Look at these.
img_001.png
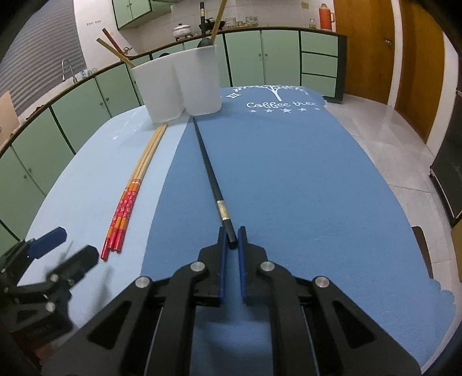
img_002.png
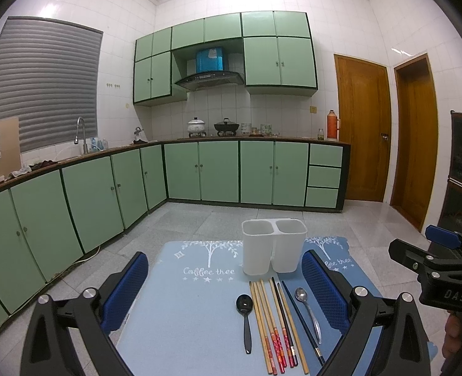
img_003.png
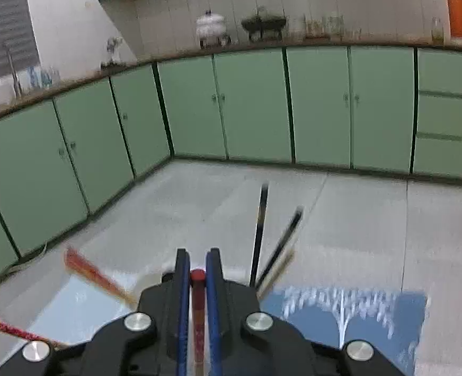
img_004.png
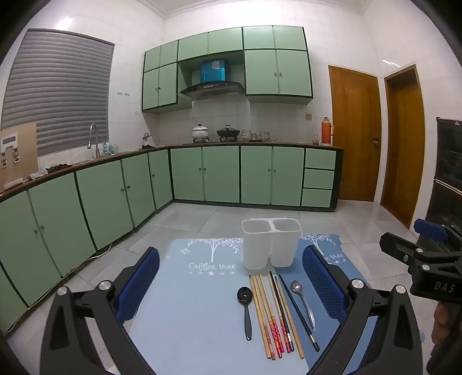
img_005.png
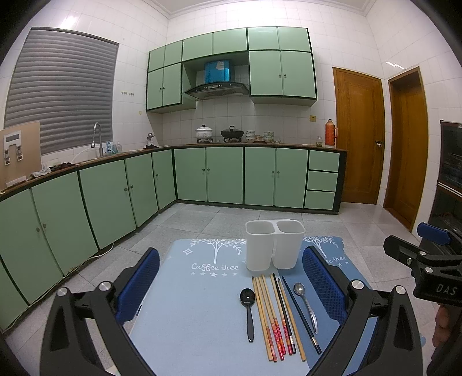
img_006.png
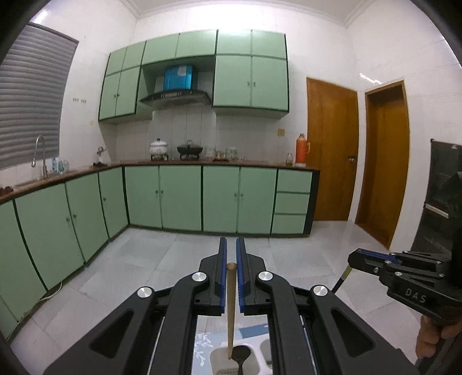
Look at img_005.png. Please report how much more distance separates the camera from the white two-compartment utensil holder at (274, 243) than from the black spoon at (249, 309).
By about 10.3 cm.
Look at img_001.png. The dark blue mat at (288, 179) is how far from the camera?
Approximately 16.4 cm.
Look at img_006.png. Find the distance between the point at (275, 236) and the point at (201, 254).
They're about 85.1 cm apart.
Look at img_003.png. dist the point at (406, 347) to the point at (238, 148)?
approx 185.9 cm
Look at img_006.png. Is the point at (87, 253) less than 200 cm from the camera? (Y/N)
Y
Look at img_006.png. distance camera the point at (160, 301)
Approximately 6.5 cm.
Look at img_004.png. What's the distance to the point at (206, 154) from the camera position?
Estimated at 209.3 cm.
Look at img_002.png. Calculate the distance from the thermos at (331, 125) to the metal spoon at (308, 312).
approx 201.2 cm
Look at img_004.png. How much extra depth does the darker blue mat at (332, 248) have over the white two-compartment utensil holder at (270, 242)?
7.5 cm behind.
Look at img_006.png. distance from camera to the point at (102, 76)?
Estimated at 149.1 cm.
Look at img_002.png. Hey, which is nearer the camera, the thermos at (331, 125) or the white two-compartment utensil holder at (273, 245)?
the white two-compartment utensil holder
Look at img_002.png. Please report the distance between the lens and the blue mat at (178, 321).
30.0 cm, roughly.
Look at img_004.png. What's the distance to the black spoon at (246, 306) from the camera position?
Its depth is about 33.0 cm.
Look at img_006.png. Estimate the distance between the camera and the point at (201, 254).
153.7 cm, roughly.
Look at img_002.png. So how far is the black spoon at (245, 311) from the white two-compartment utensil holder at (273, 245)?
Looks like 16.3 cm.
